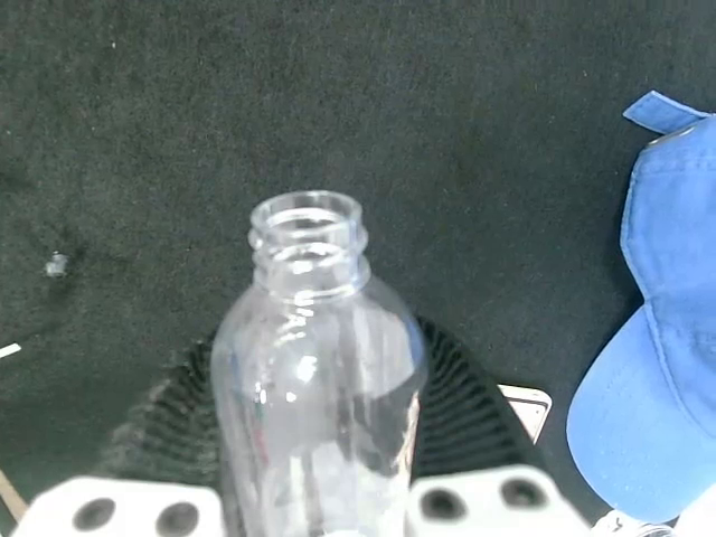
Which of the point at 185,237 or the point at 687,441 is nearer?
the point at 185,237

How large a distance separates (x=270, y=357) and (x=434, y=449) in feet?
0.119

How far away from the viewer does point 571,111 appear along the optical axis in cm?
23.9

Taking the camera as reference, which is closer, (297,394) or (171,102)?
(297,394)

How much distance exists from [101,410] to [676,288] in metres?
0.269

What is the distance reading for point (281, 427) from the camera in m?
0.102

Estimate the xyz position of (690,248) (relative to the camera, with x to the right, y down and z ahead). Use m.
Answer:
(0.151, -0.006, 0.227)

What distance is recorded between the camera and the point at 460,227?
0.803 ft

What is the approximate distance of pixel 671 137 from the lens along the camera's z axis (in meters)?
0.241

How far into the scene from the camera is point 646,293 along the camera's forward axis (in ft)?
0.838

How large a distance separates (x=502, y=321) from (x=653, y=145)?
11.1cm

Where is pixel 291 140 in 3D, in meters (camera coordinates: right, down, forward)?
(-0.025, -0.051, 0.214)

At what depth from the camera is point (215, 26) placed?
0.195 meters

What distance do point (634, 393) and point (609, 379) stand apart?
0.014m

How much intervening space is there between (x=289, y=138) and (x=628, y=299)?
0.203 metres

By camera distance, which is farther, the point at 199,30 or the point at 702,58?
the point at 702,58

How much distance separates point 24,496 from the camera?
23.2 centimetres

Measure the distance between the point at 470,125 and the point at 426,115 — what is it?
0.071ft

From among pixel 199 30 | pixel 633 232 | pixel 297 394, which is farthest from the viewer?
pixel 633 232

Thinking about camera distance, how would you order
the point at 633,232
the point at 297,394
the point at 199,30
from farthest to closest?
the point at 633,232 → the point at 199,30 → the point at 297,394

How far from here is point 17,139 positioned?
191mm

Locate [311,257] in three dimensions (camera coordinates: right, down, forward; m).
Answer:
(-0.008, -0.001, 0.103)

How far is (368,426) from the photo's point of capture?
10.4cm
